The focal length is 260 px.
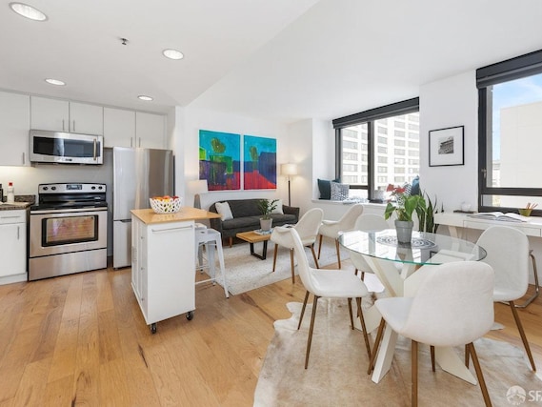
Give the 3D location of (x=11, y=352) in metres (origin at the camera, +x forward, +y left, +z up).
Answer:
(1.94, 1.81, -1.04)

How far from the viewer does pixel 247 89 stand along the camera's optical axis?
396cm

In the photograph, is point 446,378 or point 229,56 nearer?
point 446,378

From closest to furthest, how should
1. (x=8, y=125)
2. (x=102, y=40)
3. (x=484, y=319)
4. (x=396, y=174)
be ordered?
(x=484, y=319) < (x=102, y=40) < (x=8, y=125) < (x=396, y=174)

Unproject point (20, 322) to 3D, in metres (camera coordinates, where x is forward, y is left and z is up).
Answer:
(2.34, 2.12, -1.01)

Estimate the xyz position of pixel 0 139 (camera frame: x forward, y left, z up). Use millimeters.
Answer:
(3380, 3296, 780)

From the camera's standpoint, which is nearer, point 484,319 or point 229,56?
point 484,319

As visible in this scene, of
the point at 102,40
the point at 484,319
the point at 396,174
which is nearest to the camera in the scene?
the point at 484,319

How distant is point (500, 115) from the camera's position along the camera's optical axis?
314cm

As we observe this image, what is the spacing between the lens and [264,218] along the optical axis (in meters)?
3.98

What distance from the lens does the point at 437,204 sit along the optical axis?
355 cm

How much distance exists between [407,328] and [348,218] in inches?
94.0

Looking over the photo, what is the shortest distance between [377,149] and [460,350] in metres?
3.87

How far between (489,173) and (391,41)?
209 centimetres

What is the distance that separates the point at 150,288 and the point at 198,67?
2093 mm

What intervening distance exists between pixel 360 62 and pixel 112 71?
269cm

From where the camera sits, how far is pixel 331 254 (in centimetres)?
421

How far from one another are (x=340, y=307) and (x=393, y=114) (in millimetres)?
3579

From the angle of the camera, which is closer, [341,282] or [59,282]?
[341,282]

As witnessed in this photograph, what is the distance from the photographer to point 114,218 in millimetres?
3729

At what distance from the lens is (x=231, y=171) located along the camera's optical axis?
213 inches

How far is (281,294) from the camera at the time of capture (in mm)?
2816

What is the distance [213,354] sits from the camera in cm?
187
